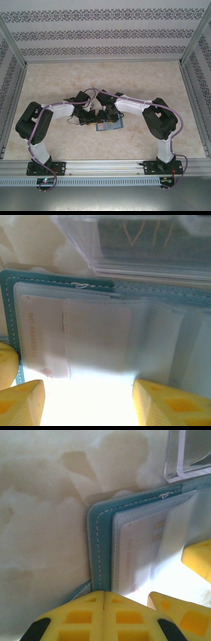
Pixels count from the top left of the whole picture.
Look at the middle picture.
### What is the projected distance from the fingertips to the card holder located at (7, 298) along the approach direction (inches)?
0.7 in forward.

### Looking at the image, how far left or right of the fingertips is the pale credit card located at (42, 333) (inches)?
Roughly 1.0 in left.

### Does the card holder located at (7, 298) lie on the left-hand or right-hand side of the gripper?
Left for the card holder located at (7, 298).

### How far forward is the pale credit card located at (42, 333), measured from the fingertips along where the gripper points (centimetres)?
1.1 cm or so.

